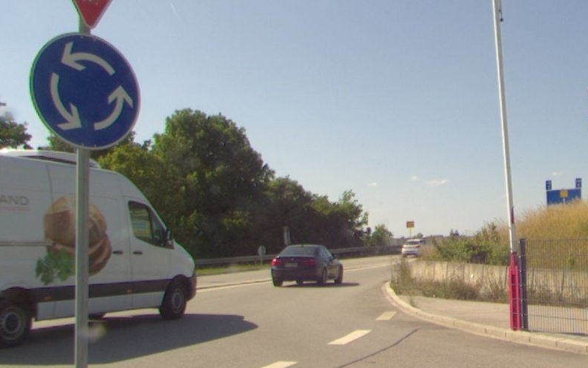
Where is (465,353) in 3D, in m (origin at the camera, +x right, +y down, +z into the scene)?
(2.07, 1.98, 8.66)

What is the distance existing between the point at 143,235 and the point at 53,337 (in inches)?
91.4

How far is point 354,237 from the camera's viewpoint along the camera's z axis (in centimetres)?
7228

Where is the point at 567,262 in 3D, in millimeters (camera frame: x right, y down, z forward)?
(7077, 1967, 18146)

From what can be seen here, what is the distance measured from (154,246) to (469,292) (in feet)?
23.9

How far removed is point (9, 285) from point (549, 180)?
211 feet

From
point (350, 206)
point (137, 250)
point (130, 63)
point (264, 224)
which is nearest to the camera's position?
point (130, 63)

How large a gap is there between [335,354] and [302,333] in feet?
6.71

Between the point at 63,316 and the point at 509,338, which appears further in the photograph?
the point at 63,316

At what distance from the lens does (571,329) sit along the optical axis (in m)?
10.4

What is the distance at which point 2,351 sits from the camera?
10580 mm

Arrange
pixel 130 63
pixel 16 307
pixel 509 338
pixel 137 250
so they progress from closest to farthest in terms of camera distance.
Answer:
pixel 130 63, pixel 509 338, pixel 16 307, pixel 137 250

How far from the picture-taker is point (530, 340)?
9.35 metres

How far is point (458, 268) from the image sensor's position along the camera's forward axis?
19.5 meters

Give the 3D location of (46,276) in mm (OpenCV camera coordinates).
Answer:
(-3484, 1315, 11701)

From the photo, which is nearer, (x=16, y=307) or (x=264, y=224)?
(x=16, y=307)

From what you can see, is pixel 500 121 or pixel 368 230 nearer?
pixel 500 121

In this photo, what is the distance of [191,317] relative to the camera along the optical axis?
14385 mm

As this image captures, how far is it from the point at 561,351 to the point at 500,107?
3.57 metres

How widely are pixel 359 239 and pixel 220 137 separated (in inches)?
632

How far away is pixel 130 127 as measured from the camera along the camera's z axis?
438 cm

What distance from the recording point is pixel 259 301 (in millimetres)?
18107

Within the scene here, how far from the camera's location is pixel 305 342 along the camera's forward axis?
10.4 meters
